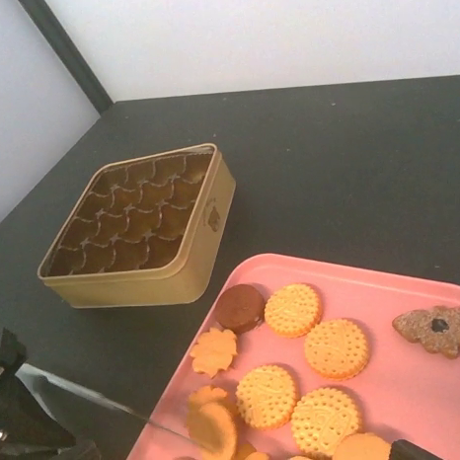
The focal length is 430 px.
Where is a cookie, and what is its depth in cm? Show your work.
Position in the image: (440, 327)
Edge pixels: (435, 353), (438, 306)
Apparent size = sqrt((438 - 435)^2 + (353 - 306)^2) = 47 px
Real size: about 3.4 cm
Distance from the camera = focal length * real size / apparent size = 430 * 3.4 / 47 = 31.1 cm
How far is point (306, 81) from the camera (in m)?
0.631
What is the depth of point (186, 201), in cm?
46.8
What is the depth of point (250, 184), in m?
0.506
